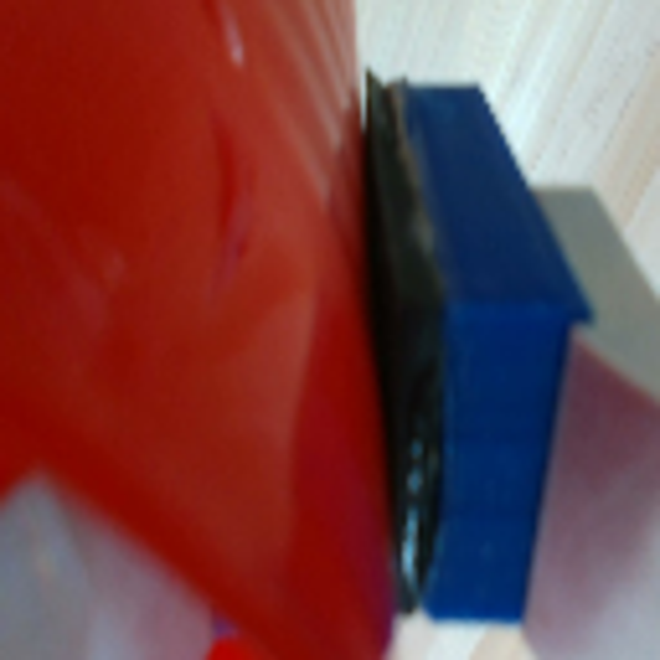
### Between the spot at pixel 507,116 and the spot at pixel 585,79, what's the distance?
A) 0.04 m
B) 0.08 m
A

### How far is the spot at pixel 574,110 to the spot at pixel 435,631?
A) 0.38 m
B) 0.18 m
A

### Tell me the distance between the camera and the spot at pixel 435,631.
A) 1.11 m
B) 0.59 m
B

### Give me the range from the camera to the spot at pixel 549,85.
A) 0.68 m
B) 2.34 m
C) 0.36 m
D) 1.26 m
C

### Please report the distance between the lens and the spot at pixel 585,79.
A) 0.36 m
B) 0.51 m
A

